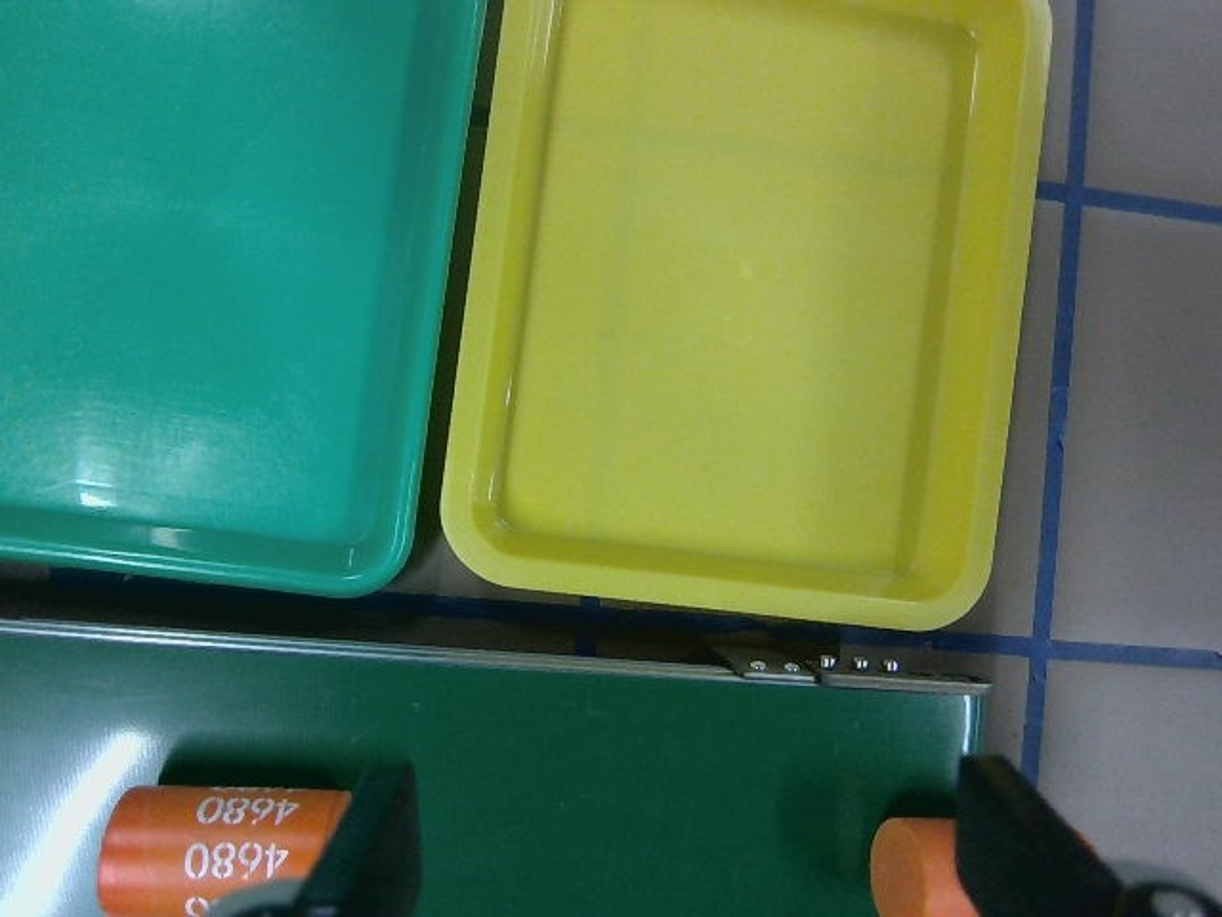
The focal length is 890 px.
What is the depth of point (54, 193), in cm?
40.5
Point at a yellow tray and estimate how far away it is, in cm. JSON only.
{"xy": [745, 300], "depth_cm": 44.2}
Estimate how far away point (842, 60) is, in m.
0.448
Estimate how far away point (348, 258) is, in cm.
41.9
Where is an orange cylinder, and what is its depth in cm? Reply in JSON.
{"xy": [180, 845], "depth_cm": 33.0}
